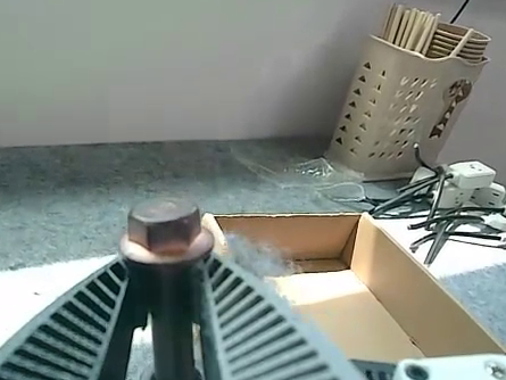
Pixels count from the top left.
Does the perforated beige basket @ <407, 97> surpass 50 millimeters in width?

yes

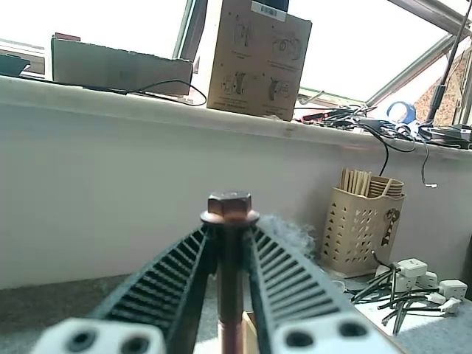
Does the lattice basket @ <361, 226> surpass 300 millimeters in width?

no

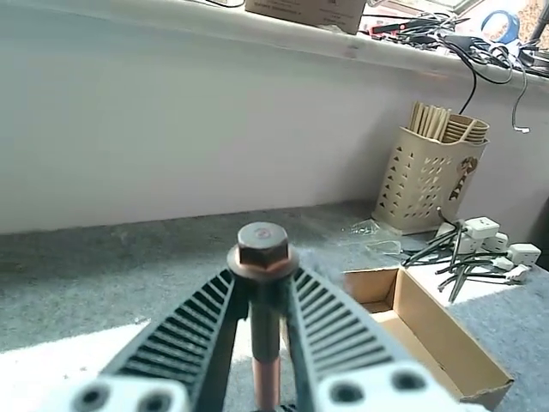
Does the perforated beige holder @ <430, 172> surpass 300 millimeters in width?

no

